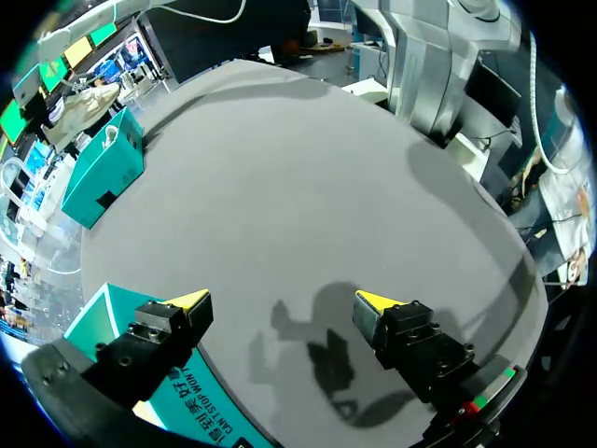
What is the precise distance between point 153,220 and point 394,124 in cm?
58.6

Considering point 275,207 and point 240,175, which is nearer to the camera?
point 275,207

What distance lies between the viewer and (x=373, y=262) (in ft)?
0.843

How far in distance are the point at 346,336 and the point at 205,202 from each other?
1.066 feet

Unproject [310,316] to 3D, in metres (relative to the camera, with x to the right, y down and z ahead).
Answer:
(0.026, 0.124, 0.238)

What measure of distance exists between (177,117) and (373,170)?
2.188 ft

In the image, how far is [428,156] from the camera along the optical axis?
0.326 meters

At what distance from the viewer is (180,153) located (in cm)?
43.7

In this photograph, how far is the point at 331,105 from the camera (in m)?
0.433

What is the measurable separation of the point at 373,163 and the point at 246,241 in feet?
0.864

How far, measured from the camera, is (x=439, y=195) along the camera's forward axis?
0.284m

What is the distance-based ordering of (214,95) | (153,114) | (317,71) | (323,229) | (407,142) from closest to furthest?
(323,229) → (407,142) → (214,95) → (153,114) → (317,71)

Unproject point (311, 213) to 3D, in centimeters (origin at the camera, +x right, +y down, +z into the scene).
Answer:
(3.1, -1.4, 30.6)

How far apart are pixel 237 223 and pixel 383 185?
25.7cm

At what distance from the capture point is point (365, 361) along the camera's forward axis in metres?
0.197

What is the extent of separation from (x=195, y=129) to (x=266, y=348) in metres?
0.564

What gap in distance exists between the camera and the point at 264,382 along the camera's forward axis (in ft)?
0.660

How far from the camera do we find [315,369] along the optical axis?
203 mm

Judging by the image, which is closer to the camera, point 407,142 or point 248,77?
point 407,142

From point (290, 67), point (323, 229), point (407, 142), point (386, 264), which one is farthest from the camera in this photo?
point (290, 67)

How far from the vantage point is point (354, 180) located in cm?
32.2

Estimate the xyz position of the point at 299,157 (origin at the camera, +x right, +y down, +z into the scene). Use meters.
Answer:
(0.017, -0.124, 0.363)

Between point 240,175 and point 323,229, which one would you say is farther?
point 240,175
